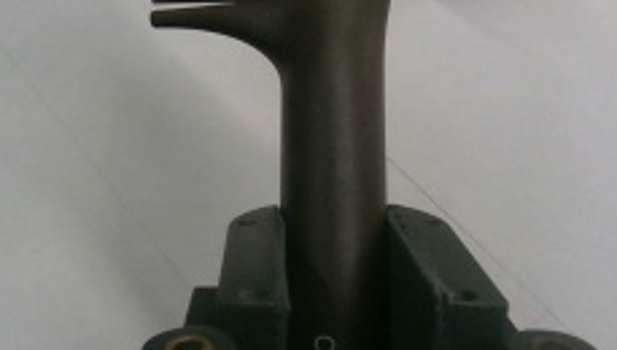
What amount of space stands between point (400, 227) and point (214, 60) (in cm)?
18.2

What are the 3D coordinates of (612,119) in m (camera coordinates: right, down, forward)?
(0.128, -0.023, 0.256)

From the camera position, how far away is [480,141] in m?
0.243

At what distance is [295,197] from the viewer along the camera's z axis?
0.091m

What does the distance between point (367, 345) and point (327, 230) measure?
1.8 cm

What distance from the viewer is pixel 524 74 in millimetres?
267

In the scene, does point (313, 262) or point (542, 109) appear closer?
point (313, 262)

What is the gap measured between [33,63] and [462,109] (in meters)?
0.181

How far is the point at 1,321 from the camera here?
18.2 cm

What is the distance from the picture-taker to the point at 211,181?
0.220 meters

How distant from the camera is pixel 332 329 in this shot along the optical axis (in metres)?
0.083

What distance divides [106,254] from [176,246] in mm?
24

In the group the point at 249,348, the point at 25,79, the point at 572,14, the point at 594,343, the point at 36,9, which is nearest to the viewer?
the point at 249,348

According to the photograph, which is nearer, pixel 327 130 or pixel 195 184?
pixel 327 130

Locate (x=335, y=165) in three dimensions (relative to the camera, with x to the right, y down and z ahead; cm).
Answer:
(0.4, -0.1, 9.0)

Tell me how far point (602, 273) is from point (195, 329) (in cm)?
18.7

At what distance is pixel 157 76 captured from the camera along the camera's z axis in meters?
0.247

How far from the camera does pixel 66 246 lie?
0.655 feet

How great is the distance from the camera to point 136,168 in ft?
0.723

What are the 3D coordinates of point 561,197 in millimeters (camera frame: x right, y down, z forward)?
(97, 9, 230)

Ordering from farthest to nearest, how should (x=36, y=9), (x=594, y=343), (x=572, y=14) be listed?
(x=572, y=14) > (x=36, y=9) > (x=594, y=343)

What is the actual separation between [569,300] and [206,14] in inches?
6.64

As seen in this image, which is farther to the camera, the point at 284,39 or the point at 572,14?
the point at 572,14
